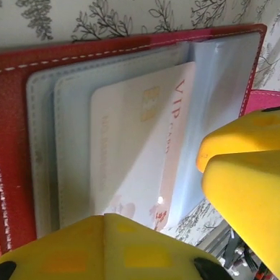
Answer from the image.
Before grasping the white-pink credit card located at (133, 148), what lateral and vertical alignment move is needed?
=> right 0.4 inches, up 0.7 inches
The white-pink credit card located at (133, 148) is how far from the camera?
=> 4.1 inches
